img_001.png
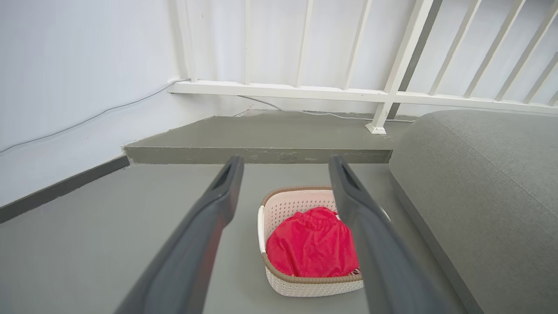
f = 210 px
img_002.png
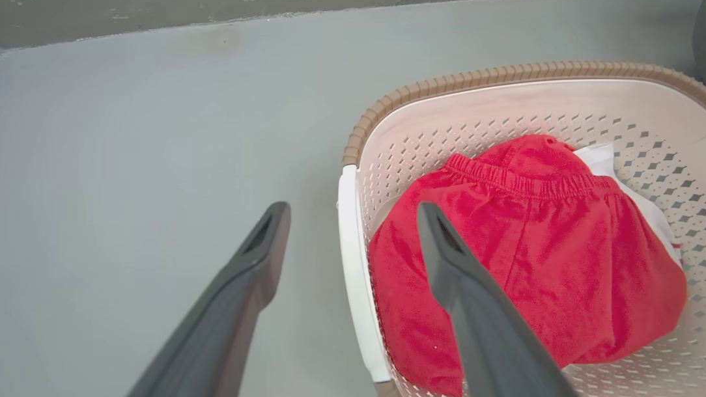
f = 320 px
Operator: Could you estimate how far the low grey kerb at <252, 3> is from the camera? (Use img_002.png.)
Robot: Approximately 40.4 cm.
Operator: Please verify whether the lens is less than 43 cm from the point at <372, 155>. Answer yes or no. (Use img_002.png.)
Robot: Yes.
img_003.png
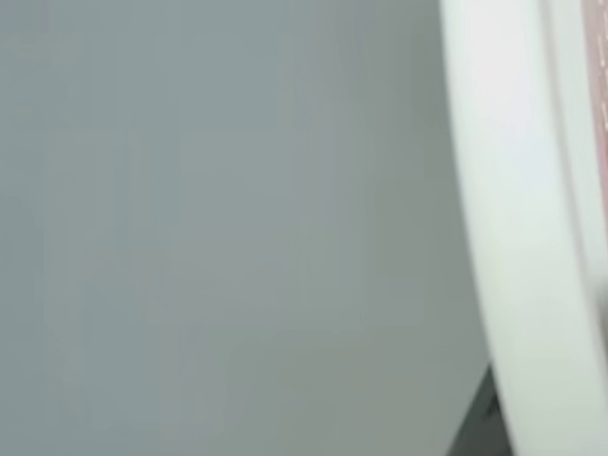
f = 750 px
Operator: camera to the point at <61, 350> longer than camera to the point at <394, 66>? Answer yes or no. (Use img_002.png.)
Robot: No.
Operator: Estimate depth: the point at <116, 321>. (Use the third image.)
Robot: Approximately 25.9 cm.
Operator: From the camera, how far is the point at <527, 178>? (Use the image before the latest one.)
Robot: Approximately 25.8 cm.
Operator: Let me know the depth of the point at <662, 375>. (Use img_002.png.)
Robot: Approximately 20.9 cm.
